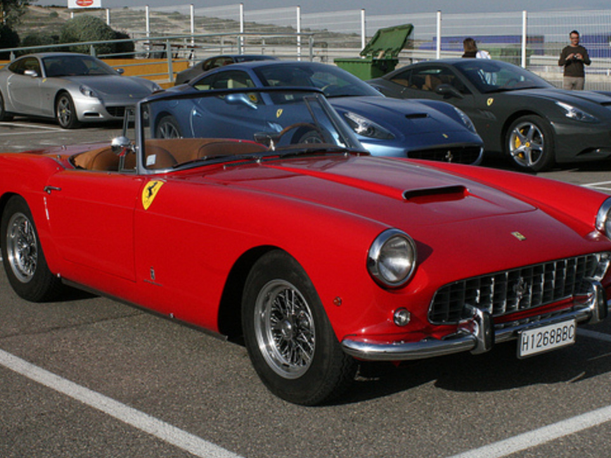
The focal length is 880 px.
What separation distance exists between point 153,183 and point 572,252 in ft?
6.95

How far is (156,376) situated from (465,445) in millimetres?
1590

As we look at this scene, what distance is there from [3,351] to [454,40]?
1895 centimetres

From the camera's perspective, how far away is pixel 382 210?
3.86 meters

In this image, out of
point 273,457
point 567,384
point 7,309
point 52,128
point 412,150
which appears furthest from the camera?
point 52,128

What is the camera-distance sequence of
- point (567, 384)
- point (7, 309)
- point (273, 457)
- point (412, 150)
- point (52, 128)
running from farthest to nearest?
1. point (52, 128)
2. point (412, 150)
3. point (7, 309)
4. point (567, 384)
5. point (273, 457)

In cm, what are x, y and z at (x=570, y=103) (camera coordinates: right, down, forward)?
(331, -156, 1093)

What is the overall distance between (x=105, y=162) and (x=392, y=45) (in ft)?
54.9

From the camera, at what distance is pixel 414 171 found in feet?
15.5

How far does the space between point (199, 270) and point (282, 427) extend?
3.00 ft

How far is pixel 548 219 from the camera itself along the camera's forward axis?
418 centimetres

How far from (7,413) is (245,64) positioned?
7538mm

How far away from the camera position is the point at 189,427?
3.64m

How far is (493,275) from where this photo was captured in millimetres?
3675

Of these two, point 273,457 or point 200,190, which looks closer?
point 273,457

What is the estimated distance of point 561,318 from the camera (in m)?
3.84

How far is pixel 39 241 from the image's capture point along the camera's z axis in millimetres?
5440

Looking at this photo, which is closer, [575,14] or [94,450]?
[94,450]

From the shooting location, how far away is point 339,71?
11.2 metres

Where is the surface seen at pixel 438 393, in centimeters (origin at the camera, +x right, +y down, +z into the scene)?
(60, 74, 397)

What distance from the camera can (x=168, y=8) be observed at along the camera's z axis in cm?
3244

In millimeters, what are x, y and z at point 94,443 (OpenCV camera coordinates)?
(-837, 850, 3501)

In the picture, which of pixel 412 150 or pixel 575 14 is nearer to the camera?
pixel 412 150
